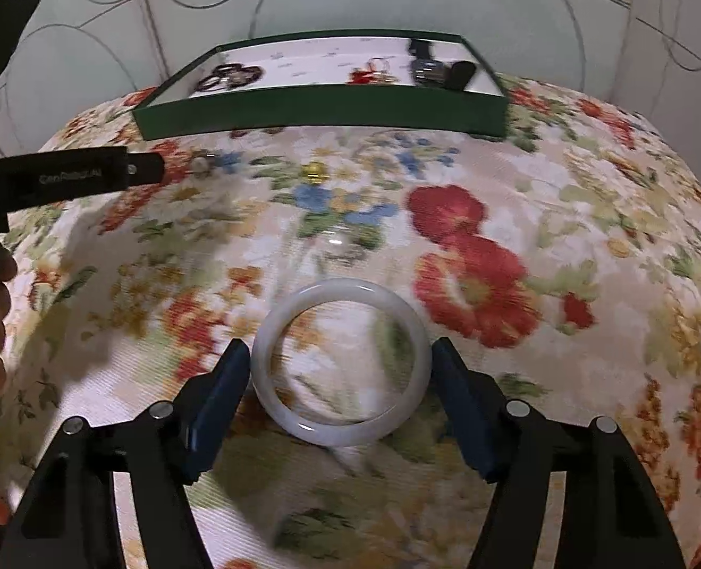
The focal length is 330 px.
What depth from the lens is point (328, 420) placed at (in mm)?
113

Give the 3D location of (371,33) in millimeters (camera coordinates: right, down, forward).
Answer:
(28, -303, 312)

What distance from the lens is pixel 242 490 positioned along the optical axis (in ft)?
0.319

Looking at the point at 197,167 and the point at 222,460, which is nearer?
the point at 222,460

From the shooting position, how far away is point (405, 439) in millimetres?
108

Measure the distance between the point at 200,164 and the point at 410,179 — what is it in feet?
0.490

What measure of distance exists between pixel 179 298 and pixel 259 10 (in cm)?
39.6

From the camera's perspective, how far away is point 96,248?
0.552ft

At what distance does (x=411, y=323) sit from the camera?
12.8 cm

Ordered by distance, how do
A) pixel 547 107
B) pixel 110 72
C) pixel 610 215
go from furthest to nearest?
pixel 110 72 > pixel 547 107 > pixel 610 215

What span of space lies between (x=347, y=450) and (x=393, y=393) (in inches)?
1.08

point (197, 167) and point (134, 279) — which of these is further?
point (197, 167)

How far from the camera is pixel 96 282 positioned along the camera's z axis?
0.152m

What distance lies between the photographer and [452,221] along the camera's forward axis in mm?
166

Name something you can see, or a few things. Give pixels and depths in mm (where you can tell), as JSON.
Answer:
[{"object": "white jade bangle", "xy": [289, 424]}, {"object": "tray", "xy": [321, 119], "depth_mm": 224}, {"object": "flowered cloth", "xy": [555, 217], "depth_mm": 166}]

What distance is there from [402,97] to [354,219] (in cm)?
10.7

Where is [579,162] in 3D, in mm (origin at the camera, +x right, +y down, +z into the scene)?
(184, -93, 201)

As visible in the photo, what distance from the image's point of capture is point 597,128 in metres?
0.241
